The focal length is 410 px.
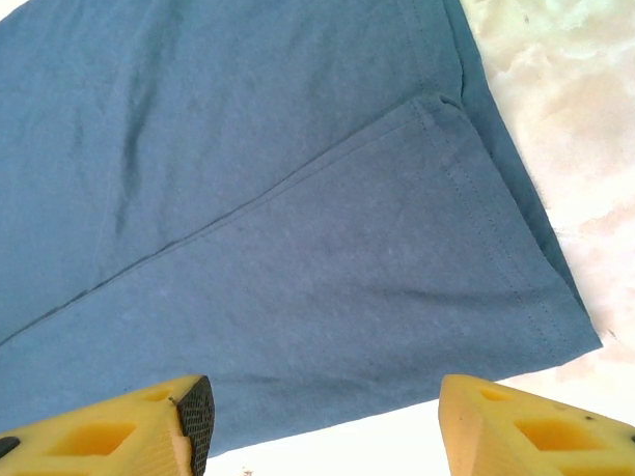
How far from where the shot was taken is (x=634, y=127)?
0.524 ft

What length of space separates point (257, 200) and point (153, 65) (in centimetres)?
10.9

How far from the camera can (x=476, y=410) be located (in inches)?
2.82

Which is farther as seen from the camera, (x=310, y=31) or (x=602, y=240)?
(x=310, y=31)

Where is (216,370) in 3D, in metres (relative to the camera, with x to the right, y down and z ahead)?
(-0.058, 0.076, 0.232)

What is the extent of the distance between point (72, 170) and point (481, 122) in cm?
25.3

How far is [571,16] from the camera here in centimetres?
16.7

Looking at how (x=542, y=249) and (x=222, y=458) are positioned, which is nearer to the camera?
(x=542, y=249)

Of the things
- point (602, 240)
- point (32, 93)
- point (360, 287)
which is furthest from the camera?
point (32, 93)

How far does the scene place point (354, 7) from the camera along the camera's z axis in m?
0.200

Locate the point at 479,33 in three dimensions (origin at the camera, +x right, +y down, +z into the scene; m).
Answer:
(0.072, -0.091, 0.180)

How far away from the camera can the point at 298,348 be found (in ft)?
0.699

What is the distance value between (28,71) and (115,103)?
86 mm

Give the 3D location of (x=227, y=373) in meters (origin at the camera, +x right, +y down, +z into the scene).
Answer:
(-0.050, 0.076, 0.229)

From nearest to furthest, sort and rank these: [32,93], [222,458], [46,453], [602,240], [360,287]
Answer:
[46,453]
[602,240]
[360,287]
[222,458]
[32,93]

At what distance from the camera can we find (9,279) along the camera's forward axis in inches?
11.59

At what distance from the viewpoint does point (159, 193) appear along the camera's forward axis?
245mm

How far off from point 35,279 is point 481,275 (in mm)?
290

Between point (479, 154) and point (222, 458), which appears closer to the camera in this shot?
point (479, 154)

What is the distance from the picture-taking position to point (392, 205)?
7.66 inches

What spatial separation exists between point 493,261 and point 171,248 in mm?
176

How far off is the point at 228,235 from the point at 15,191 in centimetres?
18.1

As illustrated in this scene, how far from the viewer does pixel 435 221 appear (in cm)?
18.8
